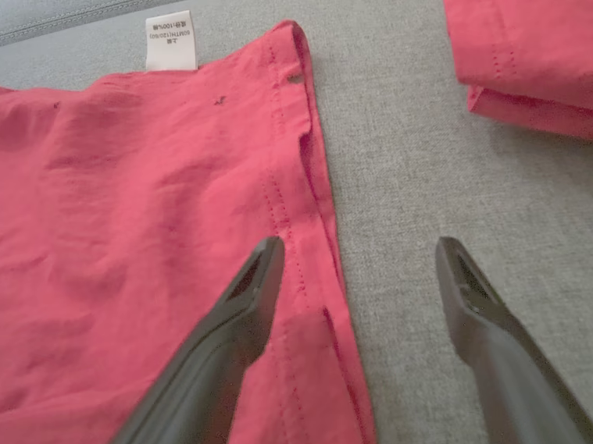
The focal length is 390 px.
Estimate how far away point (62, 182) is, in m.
0.152
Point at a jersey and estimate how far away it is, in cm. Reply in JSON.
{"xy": [88, 201], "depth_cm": 14.9}
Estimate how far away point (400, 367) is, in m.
0.112
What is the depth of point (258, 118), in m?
0.173
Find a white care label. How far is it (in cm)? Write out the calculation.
Location: (170, 41)
Opposite edges: (170, 13), (171, 70)
Size in pixels = √((171 - 170)² + (70 - 13)²) = 57 px
Physical size ≈ 3.0 cm
Depth = focal length × physical size / size in pixels = 390 × 3.0 / 57 = 20.5 cm
